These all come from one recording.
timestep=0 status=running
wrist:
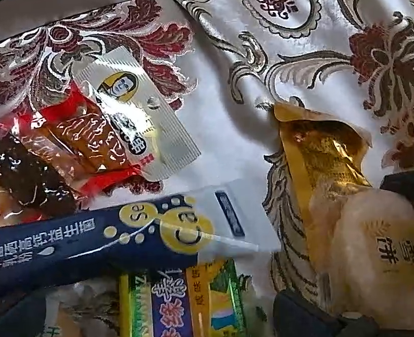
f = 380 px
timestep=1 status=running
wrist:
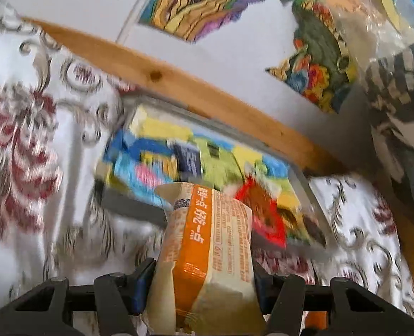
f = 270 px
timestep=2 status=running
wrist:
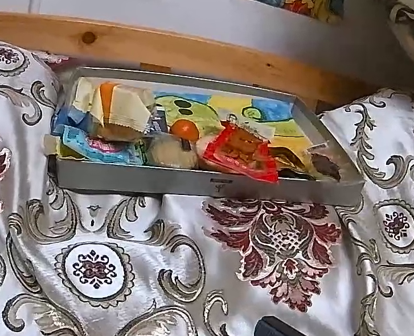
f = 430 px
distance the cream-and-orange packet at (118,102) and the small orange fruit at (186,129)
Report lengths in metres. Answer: Approx. 0.115 meters.
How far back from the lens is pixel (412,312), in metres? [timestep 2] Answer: Approx. 0.376 meters.
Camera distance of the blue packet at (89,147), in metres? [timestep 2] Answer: Approx. 0.413 meters.
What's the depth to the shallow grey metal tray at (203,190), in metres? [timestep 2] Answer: Approx. 0.448 meters.
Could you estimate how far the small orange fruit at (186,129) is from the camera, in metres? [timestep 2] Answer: Approx. 0.506 meters.
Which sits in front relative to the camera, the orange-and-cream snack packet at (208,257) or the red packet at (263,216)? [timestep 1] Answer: The orange-and-cream snack packet.
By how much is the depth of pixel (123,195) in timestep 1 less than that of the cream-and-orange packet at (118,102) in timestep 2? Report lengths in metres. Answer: 0.148 meters.
